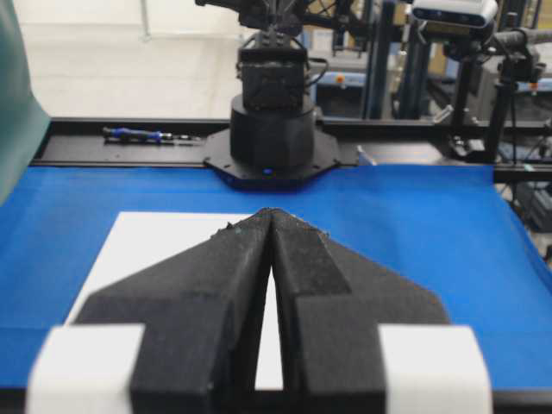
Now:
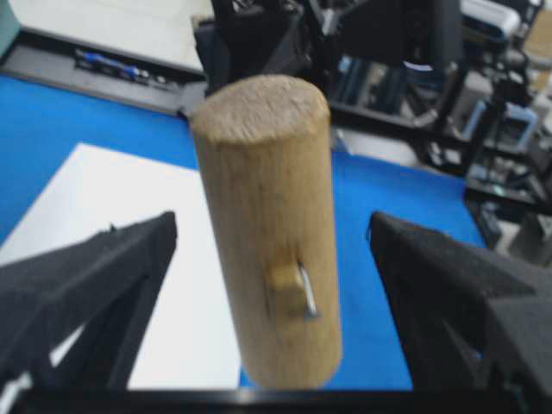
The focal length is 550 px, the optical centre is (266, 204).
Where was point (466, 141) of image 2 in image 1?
[486, 127]
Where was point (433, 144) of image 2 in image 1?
[455, 137]
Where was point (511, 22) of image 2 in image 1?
[489, 8]
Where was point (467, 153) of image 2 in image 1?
[489, 138]
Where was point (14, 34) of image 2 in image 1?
[46, 127]
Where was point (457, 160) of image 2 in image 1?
[482, 148]
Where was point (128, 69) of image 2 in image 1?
[153, 134]
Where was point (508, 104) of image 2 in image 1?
[518, 82]
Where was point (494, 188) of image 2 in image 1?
[524, 166]
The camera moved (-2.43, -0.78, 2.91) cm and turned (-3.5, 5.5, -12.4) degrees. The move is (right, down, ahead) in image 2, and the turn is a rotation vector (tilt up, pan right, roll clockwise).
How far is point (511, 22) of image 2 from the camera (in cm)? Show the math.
Match in image 1: (489, 8)
Lens distortion: small
Without the rotation = (489, 8) rotated by (3.5, -5.5, 12.4) degrees = (473, 24)
Parallax in x = 473 − 511 = -38 px
Pixels from centre = 473 − 266 = 207 px
Depth = (focal length × move right − pixels from centre × move ahead) / parallax = (550 × (-2.43) − 207 × 2.91) / (-38) = (-1336.5 − 602.37) / (-38) = -1938.87 / (-38) = 51.0 cm
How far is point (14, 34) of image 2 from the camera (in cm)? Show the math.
Match in image 1: (46, 127)
Lens distortion: small
Without the rotation = (46, 127) rotated by (3.5, -5.5, 12.4) degrees = (6, 34)
Parallax in x = 6 − 14 = -8 px, too small to triangulate
Estimated depth ≈ 82.0 cm
